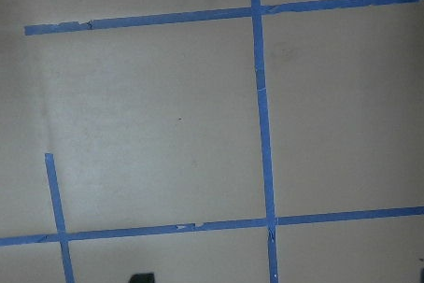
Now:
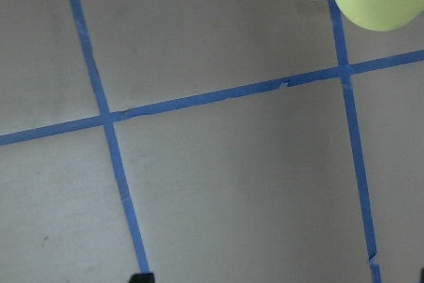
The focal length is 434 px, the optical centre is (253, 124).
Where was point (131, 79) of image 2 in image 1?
out of view
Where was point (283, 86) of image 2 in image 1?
[423, 0]
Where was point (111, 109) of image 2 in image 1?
[262, 2]
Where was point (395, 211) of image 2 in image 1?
out of view
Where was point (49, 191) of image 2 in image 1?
[192, 74]
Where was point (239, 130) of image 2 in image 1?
[376, 36]
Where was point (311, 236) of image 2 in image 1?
[423, 144]
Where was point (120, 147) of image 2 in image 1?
[264, 39]
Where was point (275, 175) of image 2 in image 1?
[400, 82]
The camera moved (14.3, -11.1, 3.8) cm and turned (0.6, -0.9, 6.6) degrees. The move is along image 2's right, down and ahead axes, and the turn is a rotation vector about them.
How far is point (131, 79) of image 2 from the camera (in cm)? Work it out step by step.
In image 1: out of view, so can't triangulate
Estimated depth ≈ 42.4 cm
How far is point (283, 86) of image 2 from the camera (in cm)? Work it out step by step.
In image 1: (423, 0)
Lens distortion: small
Without the rotation = (423, 0) rotated by (-0.6, 0.9, -6.6) degrees = (415, -15)
Shift in x = 415 − 283 = 132 px
Pixels from centre = 415 − 253 = 162 px
Depth = (focal length × move right − pixels from centre × move ahead) ÷ shift = (434 × 14.3 − 162 × 3.8) ÷ 132 = (6206.2 − 615.6) ÷ 132 = 5590.6 ÷ 132 = 42.4 cm
